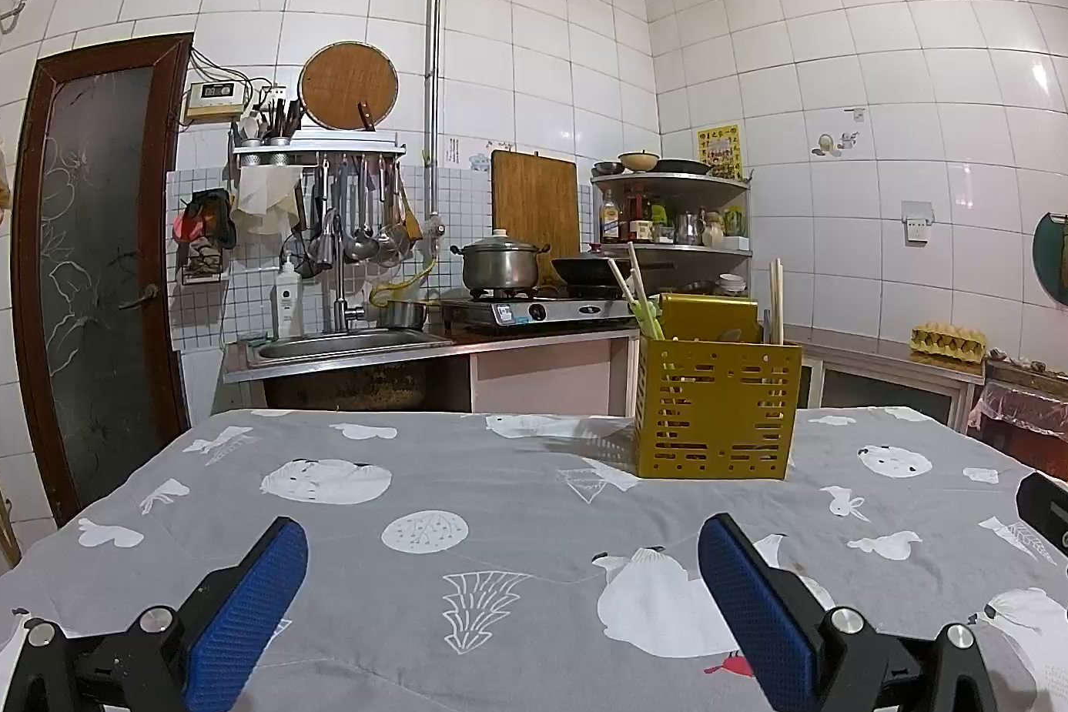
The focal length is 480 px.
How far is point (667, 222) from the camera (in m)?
2.02
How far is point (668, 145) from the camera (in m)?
2.21
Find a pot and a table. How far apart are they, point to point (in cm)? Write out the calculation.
Pot: at (500, 266), depth ≈ 143.9 cm
Table: at (500, 667), depth ≈ 20.4 cm
Offset in the image plane ≈ 51.2 cm
Depth offset = 143.9 − 20.4 = 123.5 cm
Total distance = √(offset in the image plane² + depth offset²) = √(51.2² + 123.5²) = 133.7 cm
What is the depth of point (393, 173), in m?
1.52
